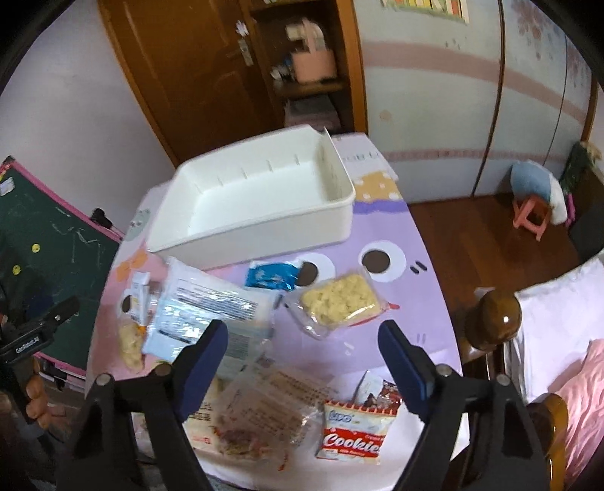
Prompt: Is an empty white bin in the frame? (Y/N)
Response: Y

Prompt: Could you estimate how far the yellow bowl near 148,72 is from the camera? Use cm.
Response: not visible

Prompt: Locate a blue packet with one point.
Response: 272,276

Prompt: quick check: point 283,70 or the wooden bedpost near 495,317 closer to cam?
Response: the wooden bedpost near 495,317

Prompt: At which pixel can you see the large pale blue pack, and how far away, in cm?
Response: 204,306, 25.6 cm

